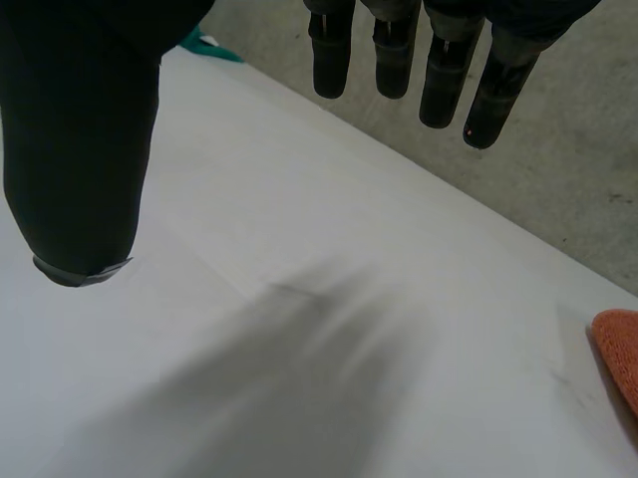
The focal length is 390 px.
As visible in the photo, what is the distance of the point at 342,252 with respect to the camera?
0.32 meters

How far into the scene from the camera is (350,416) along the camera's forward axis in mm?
192

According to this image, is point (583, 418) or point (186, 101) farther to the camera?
point (186, 101)

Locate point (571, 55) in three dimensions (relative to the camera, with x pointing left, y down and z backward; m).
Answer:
(-0.366, -0.258, -0.555)

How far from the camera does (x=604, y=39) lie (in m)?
0.53

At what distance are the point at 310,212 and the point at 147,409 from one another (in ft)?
0.76

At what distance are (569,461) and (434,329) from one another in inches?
4.17

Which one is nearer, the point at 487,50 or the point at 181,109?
the point at 181,109

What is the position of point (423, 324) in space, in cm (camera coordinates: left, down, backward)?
(-7.7, 6.3, -28.2)

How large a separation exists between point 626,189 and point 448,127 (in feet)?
0.89

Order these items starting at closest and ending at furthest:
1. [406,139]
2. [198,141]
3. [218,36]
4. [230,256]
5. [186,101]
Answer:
[230,256], [198,141], [186,101], [406,139], [218,36]

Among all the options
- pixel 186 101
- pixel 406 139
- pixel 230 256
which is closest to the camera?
pixel 230 256

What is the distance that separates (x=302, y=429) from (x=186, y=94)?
1.485ft

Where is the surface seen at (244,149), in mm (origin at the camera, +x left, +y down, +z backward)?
(76, -93, -425)

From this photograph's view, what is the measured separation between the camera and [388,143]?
73.2 centimetres

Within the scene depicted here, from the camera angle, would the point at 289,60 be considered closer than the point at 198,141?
No

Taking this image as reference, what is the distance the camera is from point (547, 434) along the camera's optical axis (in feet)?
0.78

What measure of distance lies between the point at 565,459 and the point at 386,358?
0.388 feet

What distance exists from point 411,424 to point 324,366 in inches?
2.09

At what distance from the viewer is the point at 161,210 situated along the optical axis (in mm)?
271

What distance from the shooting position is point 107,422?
0.15 meters

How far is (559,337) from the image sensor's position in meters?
0.35

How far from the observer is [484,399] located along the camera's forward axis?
24.1cm
